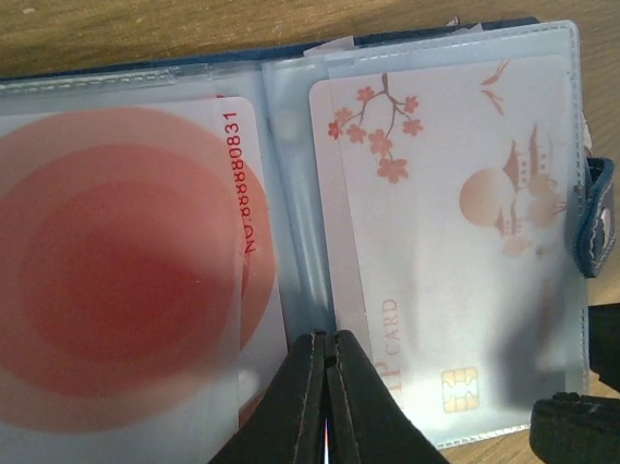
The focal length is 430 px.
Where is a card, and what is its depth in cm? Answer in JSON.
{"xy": [447, 163], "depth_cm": 8.9}
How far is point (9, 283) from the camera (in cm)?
6.9
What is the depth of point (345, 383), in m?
0.070
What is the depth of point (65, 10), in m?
0.071
